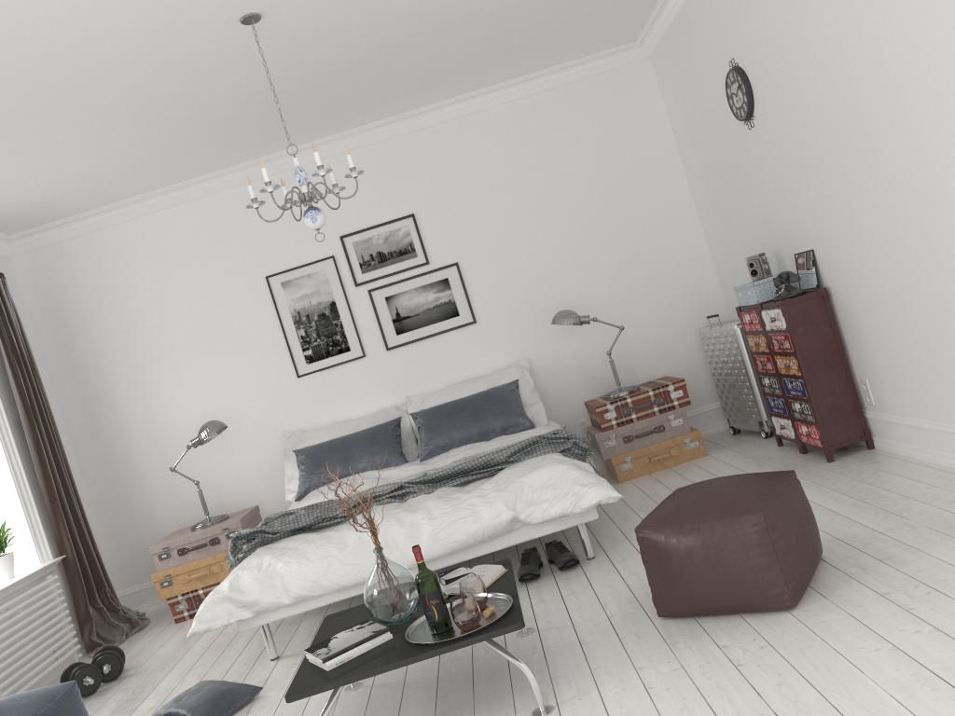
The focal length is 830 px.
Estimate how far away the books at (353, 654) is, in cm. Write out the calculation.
Opposite edges: (307, 658), (392, 637)
Real span ≈ 31.4 cm
Span in pixels = √((392 − 307)² + (658 − 637)²) = 88 px
Depth = focal length × real span ÷ span in pixels = 830 × 31.4 ÷ 88 = 296.2 cm
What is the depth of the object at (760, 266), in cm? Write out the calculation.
Opposite edges: (755, 254), (762, 279)
Real span ≈ 15.8 cm
Span in pixels = √((762 − 755)² + (279 − 254)²) = 26 px
Depth = focal length × real span ÷ span in pixels = 830 × 15.8 ÷ 26 = 504.4 cm
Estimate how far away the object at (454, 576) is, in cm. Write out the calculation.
Opposite edges: (440, 582), (470, 568)
Real span ≈ 13.2 cm
Span in pixels = √((470 − 440)² + (582 − 568)²) = 33 px
Depth = focal length × real span ÷ span in pixels = 830 × 13.2 ÷ 33 = 332.0 cm
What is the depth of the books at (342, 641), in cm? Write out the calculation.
Opposite edges: (307, 656), (387, 626)
Real span ≈ 30.3 cm
Span in pixels = √((387 − 307)² + (656 − 626)²) = 85 px
Depth = focal length × real span ÷ span in pixels = 830 × 30.3 ÷ 85 = 295.9 cm
